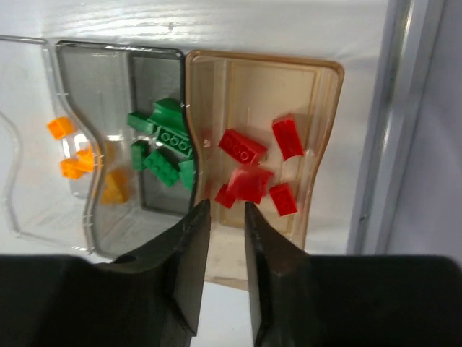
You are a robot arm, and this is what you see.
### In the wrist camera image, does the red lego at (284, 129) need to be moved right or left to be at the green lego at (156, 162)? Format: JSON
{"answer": "left"}

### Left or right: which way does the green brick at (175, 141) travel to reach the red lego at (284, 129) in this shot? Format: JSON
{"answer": "right"}

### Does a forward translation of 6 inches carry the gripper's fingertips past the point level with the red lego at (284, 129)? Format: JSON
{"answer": true}

